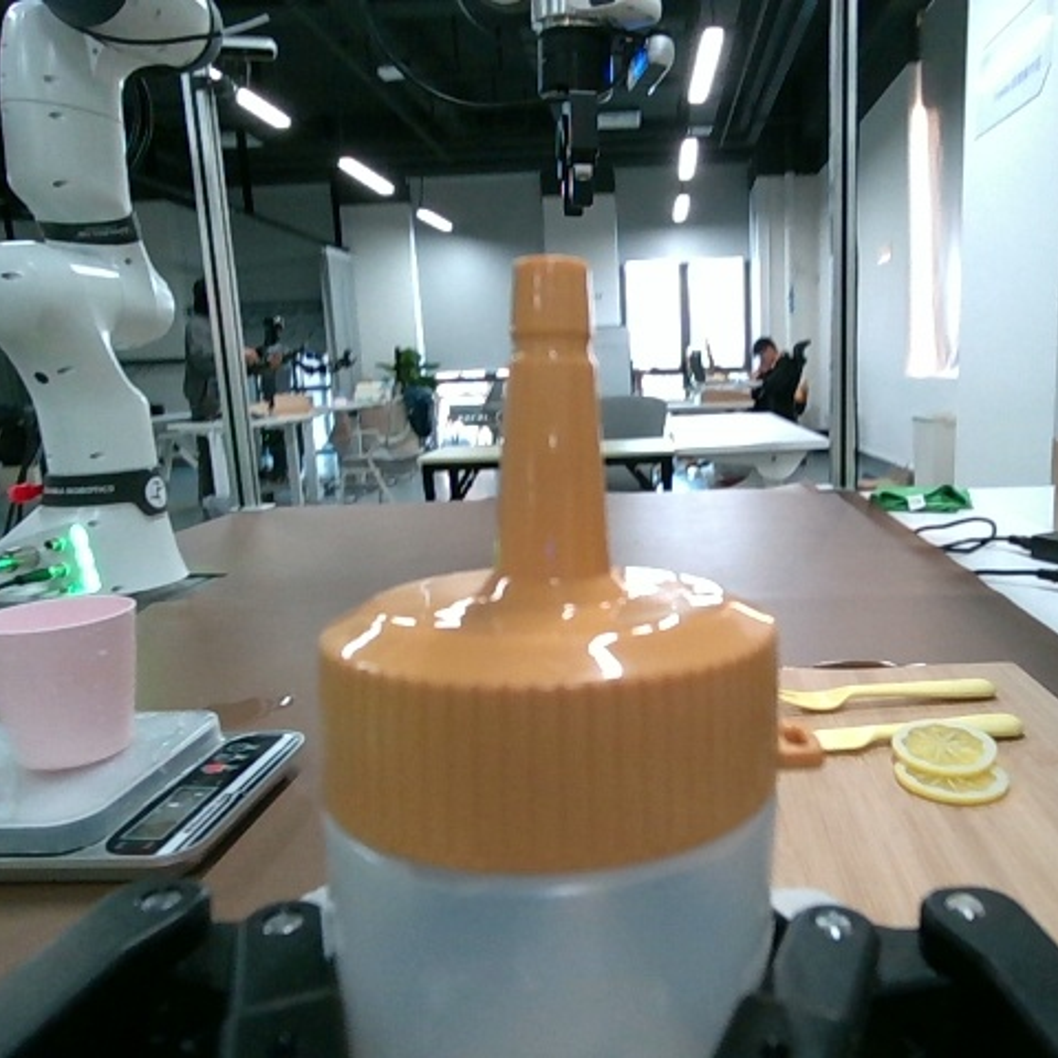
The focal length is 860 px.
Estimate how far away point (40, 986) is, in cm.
8.5
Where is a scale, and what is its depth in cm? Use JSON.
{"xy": [93, 792], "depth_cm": 44.1}
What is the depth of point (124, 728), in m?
0.486
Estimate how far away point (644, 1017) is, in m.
0.082
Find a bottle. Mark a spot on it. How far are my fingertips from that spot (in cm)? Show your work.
Where the fingertips would meet: at (593, 843), depth ≈ 16.4 cm
Bottle: at (547, 750), depth ≈ 7.7 cm
Forward = object depth - fingertip depth = 7.7 - 16.4 = -8.7 cm
Right of the fingertips ≈ 0.2 cm
Down from the fingertips ≈ -4.0 cm
Straight-line distance = √(forward² + right² + down²) = √((-8.7)² + 0.2² + (-4.0)²) = 9.6 cm
